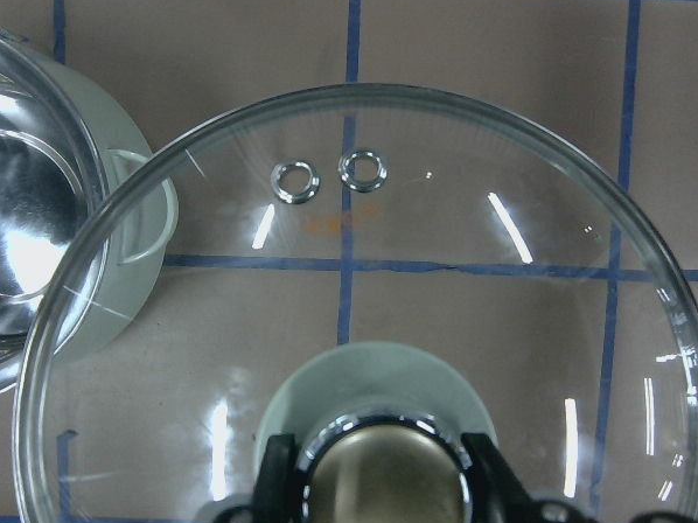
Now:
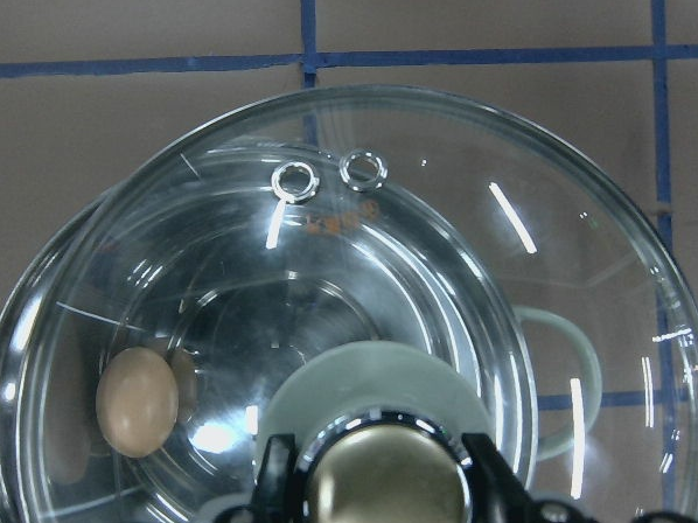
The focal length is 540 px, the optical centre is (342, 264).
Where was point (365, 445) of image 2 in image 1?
moved
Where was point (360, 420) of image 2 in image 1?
moved
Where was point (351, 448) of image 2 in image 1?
moved
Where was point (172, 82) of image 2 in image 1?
out of view
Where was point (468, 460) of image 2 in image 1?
moved
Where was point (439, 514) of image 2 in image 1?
moved
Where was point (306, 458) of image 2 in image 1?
moved
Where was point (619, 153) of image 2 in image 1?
[313, 61]
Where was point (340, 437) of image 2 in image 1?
moved
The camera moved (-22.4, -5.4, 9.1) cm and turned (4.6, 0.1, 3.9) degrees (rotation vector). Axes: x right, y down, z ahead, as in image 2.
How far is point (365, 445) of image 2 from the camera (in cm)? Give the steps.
Same point in image 1: it moved, so can't triangulate
Estimated depth: about 13.2 cm
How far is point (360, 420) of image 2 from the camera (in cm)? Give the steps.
Same point in image 1: it moved, so can't triangulate
Estimated depth: about 13.7 cm
